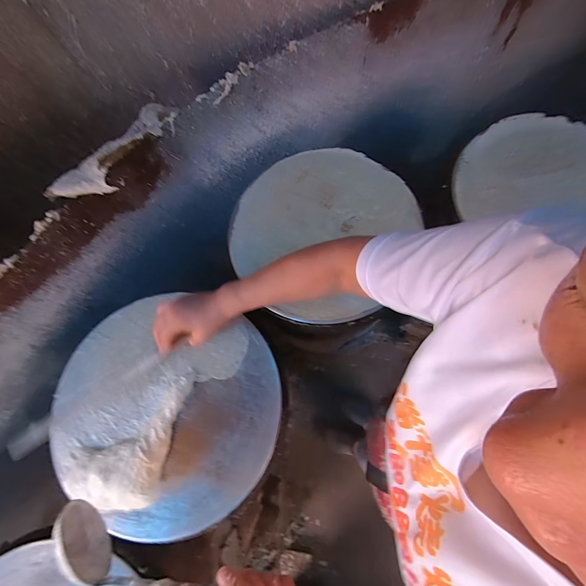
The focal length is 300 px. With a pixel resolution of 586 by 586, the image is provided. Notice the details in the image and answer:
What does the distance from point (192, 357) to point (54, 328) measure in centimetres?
31.2

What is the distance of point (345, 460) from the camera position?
1233 mm

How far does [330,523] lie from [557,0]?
5.682ft

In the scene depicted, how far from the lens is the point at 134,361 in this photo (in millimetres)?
501

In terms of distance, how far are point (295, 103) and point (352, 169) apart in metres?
0.217

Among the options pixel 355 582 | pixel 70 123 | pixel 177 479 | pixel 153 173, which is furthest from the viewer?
pixel 355 582

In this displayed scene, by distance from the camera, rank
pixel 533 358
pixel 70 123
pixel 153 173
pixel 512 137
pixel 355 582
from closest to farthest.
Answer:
pixel 533 358
pixel 153 173
pixel 512 137
pixel 70 123
pixel 355 582

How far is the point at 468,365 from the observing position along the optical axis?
0.771 ft

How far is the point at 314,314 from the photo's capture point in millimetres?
531

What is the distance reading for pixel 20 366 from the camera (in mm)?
552

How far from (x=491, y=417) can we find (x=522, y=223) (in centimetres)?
14.1

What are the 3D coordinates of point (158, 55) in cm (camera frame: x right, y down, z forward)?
(-29.1, -51.3, 64.0)

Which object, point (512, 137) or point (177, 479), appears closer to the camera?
point (177, 479)

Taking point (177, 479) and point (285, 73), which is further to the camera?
point (285, 73)

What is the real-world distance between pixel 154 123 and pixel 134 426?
51.8 centimetres

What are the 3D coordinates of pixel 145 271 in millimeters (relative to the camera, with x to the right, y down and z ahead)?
(-348, -52, 702)

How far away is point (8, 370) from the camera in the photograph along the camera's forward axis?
0.533m

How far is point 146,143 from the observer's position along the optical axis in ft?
1.689

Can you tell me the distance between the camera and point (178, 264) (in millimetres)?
777

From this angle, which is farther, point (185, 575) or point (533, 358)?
point (185, 575)

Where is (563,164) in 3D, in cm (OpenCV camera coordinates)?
(54.7, -26.0, 60.1)

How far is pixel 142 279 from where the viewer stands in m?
0.704

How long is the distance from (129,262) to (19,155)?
17.79 inches
